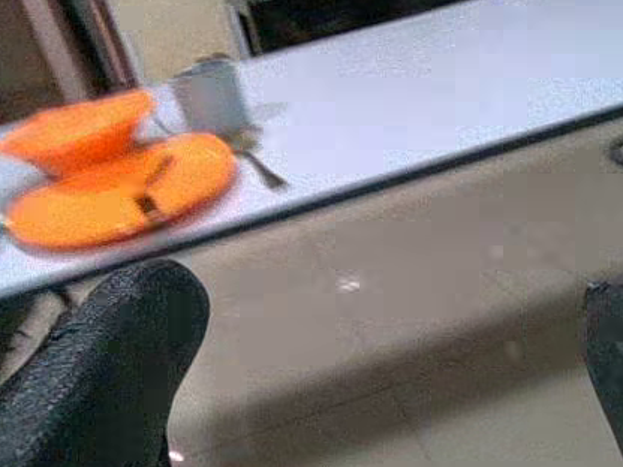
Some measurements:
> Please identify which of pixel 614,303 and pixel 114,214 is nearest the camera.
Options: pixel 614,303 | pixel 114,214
pixel 614,303
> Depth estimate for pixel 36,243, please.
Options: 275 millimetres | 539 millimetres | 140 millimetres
539 millimetres
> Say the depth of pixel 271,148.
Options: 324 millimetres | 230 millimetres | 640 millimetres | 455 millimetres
640 millimetres
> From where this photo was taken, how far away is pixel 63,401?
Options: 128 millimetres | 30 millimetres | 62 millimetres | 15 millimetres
62 millimetres
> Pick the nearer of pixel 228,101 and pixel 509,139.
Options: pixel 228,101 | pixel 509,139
pixel 509,139
